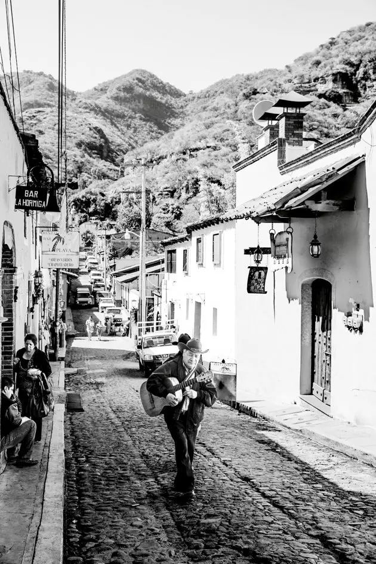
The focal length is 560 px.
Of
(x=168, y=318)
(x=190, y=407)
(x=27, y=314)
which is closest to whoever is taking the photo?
(x=190, y=407)

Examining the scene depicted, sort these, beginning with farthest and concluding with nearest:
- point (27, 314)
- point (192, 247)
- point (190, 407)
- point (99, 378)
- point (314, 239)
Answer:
point (192, 247) → point (99, 378) → point (27, 314) → point (314, 239) → point (190, 407)

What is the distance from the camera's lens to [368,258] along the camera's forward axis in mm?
9859

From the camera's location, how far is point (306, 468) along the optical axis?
7672 mm

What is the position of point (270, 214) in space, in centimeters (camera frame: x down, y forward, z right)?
(-148, 1234, 181)

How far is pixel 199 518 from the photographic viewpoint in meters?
5.52

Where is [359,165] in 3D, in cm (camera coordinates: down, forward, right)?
(-210, 1012, 308)

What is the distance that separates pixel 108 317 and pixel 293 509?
3570cm

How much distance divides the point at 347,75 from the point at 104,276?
1704 inches

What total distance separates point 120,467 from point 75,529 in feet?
6.76

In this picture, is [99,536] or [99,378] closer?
[99,536]

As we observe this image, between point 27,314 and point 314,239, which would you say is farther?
point 27,314

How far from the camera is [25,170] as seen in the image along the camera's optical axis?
1191 centimetres

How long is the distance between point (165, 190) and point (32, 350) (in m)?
67.2

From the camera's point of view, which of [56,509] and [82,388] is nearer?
[56,509]

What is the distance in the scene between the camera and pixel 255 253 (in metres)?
13.4

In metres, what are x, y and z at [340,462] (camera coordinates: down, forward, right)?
(2.59, 8.10, 2.19)

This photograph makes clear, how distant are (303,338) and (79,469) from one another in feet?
22.8

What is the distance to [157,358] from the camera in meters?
20.6

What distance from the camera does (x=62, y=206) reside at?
1705 centimetres

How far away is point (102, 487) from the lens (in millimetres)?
6574

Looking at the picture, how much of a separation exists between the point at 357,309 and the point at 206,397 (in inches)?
193

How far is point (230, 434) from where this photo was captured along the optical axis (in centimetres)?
961
